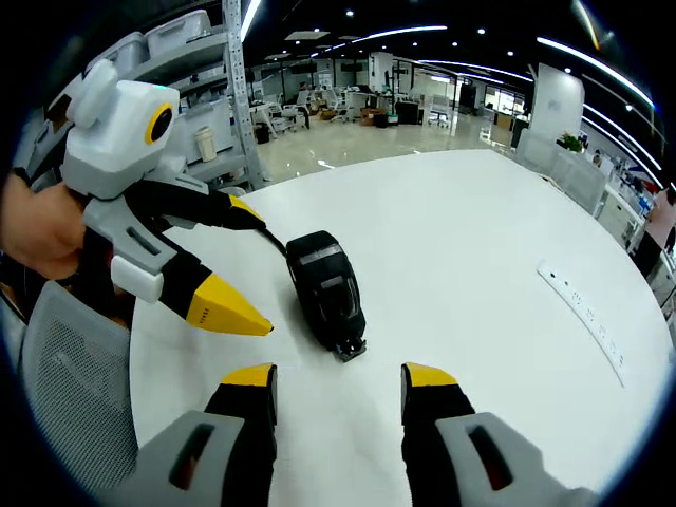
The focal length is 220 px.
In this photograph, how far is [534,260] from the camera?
26.1cm

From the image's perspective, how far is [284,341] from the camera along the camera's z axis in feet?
0.669

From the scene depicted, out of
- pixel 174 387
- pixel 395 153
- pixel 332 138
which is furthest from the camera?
pixel 332 138

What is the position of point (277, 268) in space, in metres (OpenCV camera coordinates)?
(-0.081, 0.010, 0.274)

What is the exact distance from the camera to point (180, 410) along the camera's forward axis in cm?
14.1

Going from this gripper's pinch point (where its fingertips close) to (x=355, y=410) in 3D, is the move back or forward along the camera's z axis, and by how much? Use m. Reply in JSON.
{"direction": "forward", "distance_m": 0.030}

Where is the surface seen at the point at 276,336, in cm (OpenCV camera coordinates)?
(-6.5, 7.6, 20.8)

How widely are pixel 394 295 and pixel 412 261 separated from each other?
6.0 centimetres

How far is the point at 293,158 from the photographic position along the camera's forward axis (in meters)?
2.818

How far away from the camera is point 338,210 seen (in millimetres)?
361

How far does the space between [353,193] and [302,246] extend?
25.5cm

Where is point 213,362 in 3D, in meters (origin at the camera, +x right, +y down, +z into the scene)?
(-0.131, 0.104, 0.185)

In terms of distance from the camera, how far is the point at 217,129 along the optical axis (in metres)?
0.763

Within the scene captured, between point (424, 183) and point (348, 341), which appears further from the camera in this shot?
point (424, 183)

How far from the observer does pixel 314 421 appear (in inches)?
5.87

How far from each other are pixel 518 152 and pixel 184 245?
1.159 m

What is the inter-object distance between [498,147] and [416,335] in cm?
533.9

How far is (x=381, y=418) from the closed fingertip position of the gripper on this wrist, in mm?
77

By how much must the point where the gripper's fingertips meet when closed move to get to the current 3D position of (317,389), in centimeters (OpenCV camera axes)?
(-2.5, 4.9, 4.5)

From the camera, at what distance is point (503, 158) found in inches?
24.66

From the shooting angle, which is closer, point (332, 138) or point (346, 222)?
point (346, 222)

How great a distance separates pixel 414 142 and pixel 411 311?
3825 mm

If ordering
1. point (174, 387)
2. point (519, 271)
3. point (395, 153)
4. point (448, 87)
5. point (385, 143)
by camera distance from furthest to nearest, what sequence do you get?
point (448, 87) > point (385, 143) > point (395, 153) > point (519, 271) > point (174, 387)

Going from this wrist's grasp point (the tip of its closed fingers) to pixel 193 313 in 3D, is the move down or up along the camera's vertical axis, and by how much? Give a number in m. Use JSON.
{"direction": "up", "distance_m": 0.036}

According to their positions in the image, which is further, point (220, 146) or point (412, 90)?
point (412, 90)

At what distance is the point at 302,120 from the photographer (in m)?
4.041

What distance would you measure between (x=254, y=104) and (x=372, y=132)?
2484 millimetres
